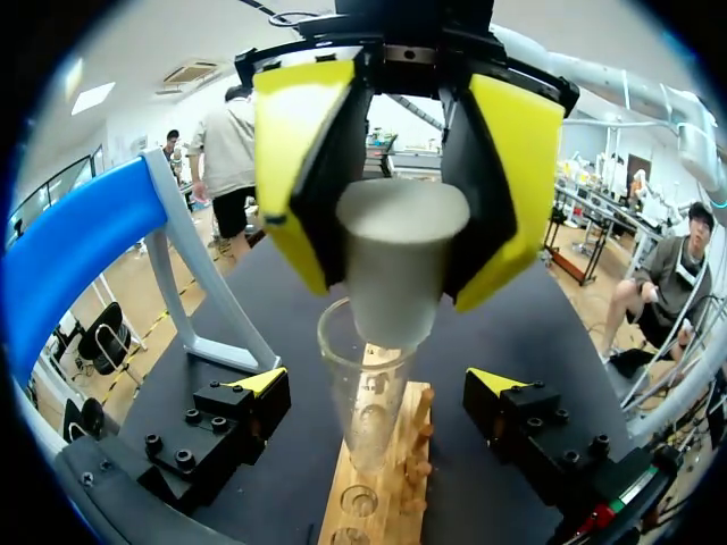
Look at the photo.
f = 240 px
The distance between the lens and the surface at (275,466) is 6.9 inches.
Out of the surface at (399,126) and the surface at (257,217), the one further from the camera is the surface at (399,126).
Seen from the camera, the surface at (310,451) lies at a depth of 7.6 inches.
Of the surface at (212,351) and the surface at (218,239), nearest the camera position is the surface at (212,351).
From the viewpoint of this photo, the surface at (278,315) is 13.9 inches away.
